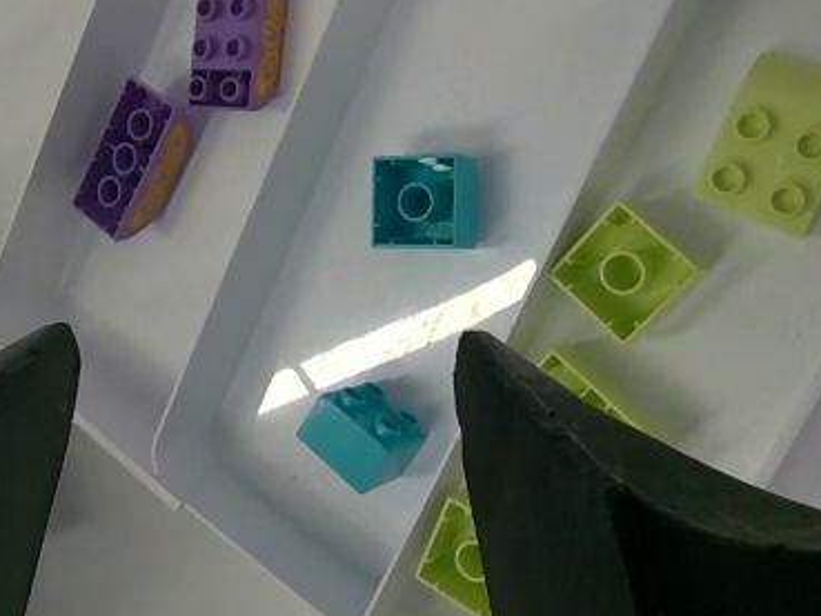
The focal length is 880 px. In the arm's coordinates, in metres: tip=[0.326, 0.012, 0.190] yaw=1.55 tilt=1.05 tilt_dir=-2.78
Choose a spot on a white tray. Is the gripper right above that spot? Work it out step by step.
White tray: pixel (546, 1)
Spot straight below the gripper: (556, 324)
Gap right in the picture ≈ -0.001 m
Gap up in the picture ≈ 0.108 m
Picture right, in the arm's axes = (cos(yaw), sin(yaw)) = (cos(1.55), sin(1.55)) = (0.021, 1.000)
Picture up, in the arm's axes = (-sin(yaw), cos(yaw)) = (-1.000, 0.021)
Move = gap right * picture right + gap up * picture up = -0.001 * (0.021, 1.000) + 0.108 * (-1.000, 0.021) = (-0.108, 0.001) m
Target = tip + move = (0.326, 0.012) + (-0.108, 0.001) = (0.218, 0.013) m
Length of the move = sqrt((-0.108)^2 + 0.001^2) = 0.108 m
Lined up (within 0.02 m)? 0.108 >= 0.02, so no
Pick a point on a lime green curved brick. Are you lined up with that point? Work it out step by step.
Lime green curved brick: pixel (797, 112)
Spot straight below the gripper: (556, 324)
Gap right in the picture ≈ 0.072 m
Gap up in the picture ≈ 0.059 m
Picture right, in the arm's axes = (cos(yaw), sin(yaw)) = (cos(1.55), sin(1.55)) = (0.021, 1.000)
Picture up, in the arm's axes = (-sin(yaw), cos(yaw)) = (-1.000, 0.021)
Move = gap right * picture right + gap up * picture up = 0.072 * (0.021, 1.000) + 0.059 * (-1.000, 0.021) = (-0.057, 0.073) m
Target = tip + move = (0.326, 0.012) + (-0.057, 0.073) = (0.269, 0.085) m
Length of the move = sqrt((-0.057)^2 + 0.073^2) = 0.093 m
Lined up (within 0.02 m)? 0.093 >= 0.02, so no
